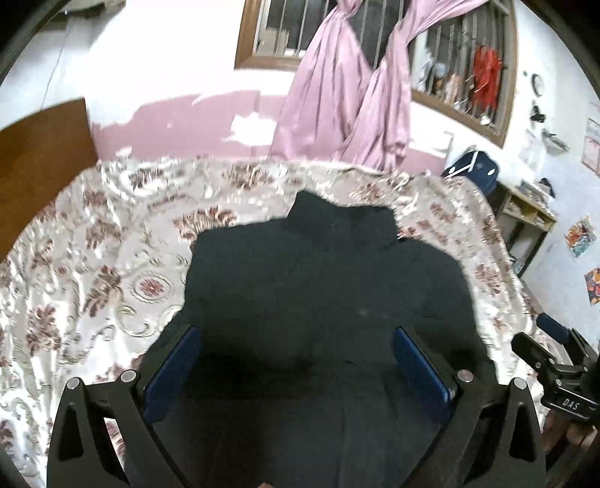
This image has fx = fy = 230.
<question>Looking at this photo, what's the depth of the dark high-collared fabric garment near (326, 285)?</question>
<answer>The dark high-collared fabric garment near (326, 285) sits about 0.340 metres away.</answer>
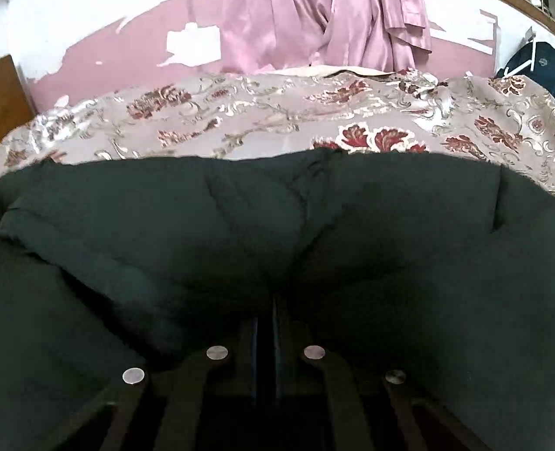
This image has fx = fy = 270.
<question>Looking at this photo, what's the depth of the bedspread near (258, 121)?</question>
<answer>The bedspread near (258, 121) sits about 0.296 metres away.</answer>
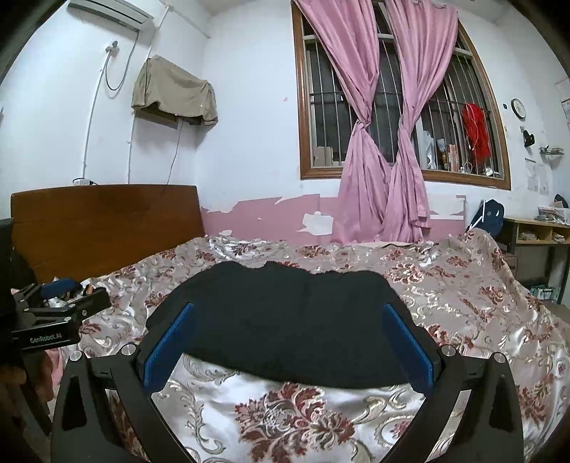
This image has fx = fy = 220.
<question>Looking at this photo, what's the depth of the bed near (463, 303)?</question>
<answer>The bed near (463, 303) sits about 0.440 metres away.</answer>
